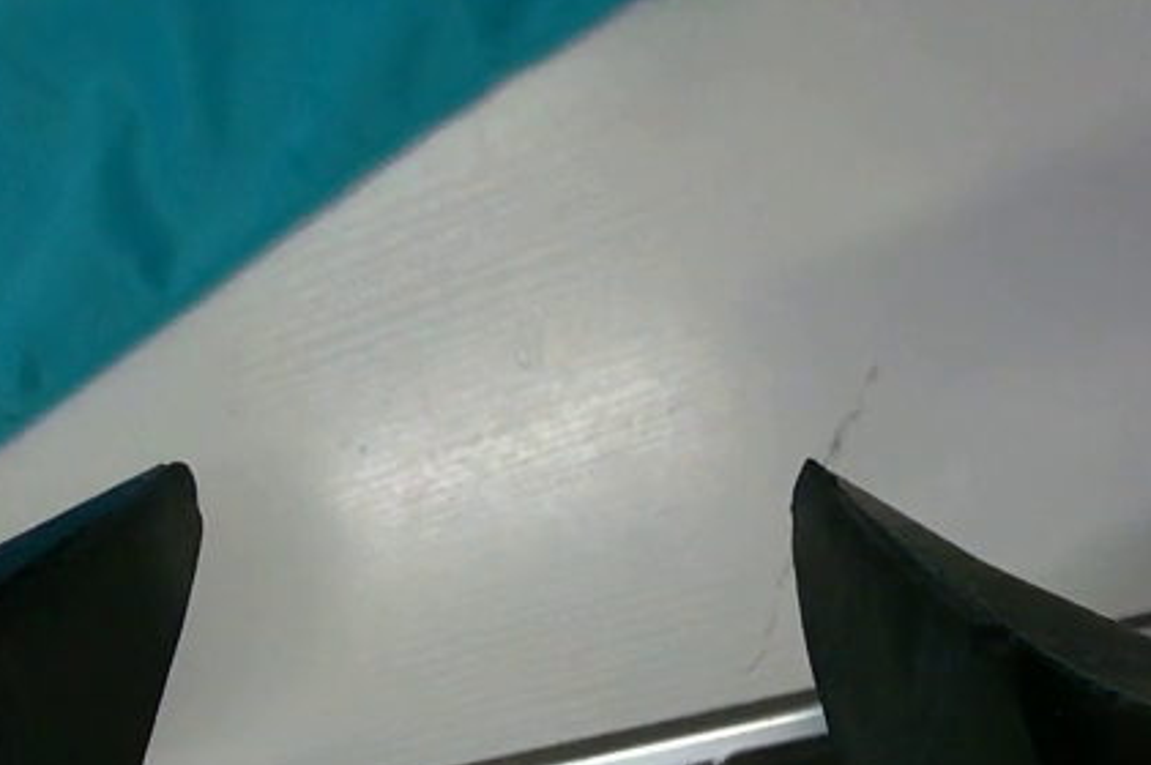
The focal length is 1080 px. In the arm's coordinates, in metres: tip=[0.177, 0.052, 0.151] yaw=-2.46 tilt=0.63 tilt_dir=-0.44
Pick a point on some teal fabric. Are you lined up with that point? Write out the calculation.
Teal fabric: at (28, 4)
Where the gripper would land, going straight down: (684, 261)
Gap right in the image ≈ -0.196 m
Gap up in the image ≈ 0.066 m
Image right, in the arm's axes = (cos(yaw), sin(yaw)) = (cos(-2.46), sin(-2.46)) = (-0.777, -0.630)
Image up, in the arm's axes = (-sin(yaw), cos(yaw)) = (0.630, -0.777)
Move = gap right · image right + gap up · image up = -0.196 · (-0.777, -0.630) + 0.066 · (0.630, -0.777) = (0.194, 0.072) m
New position = tip + move = (0.177, 0.052) + (0.194, 0.072) = (0.371, 0.124) m
Distance to move = √(0.194² + 0.072²) = 0.207 m
Lined up (within 0.02 m)? 0.207 ≥ 0.02, so no
